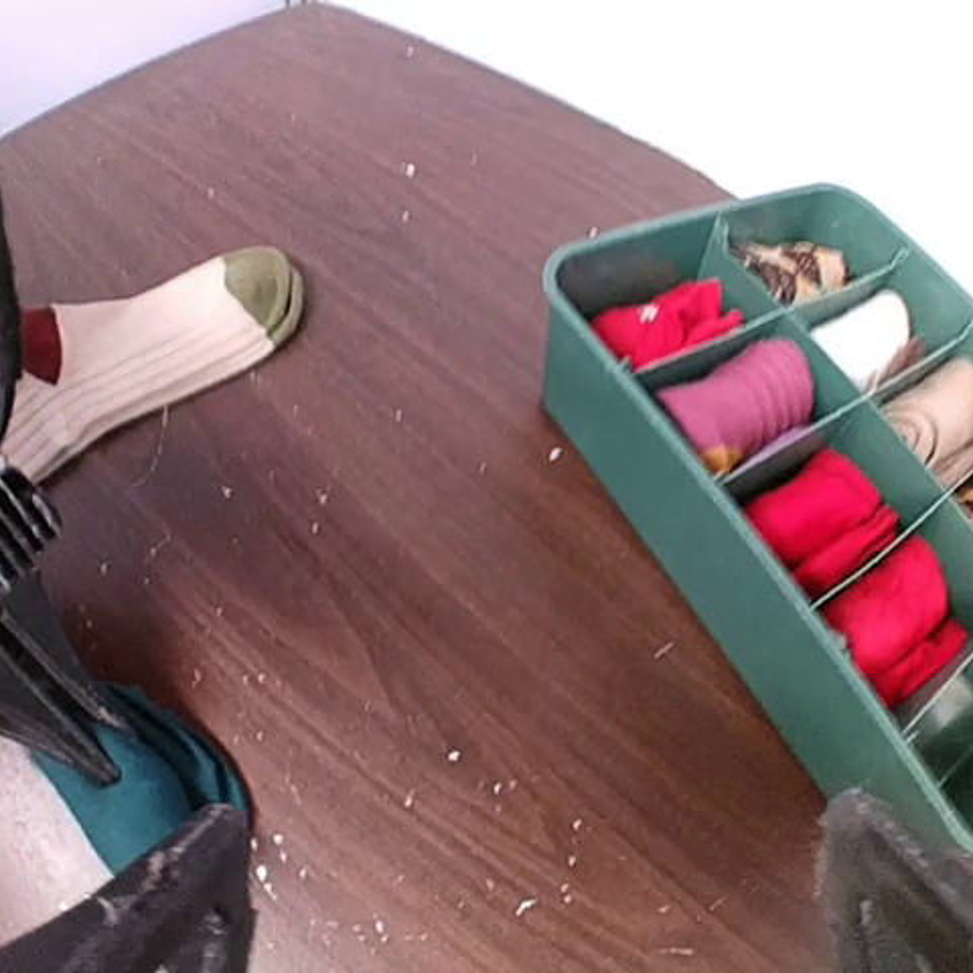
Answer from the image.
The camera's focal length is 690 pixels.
Would turning the camera right swing it toward or away from the dark teal fabric sock seen at column 179, row 771? Away from
To spot the beige striped fabric sock seen at column 142, row 353 near the beginning of an edge-to-edge sweep of the photo, should the sweep begin at the right or left edge? Left
Is a left pan the correct fix for the beige striped fabric sock seen at column 142, row 353 being off-centre? Yes
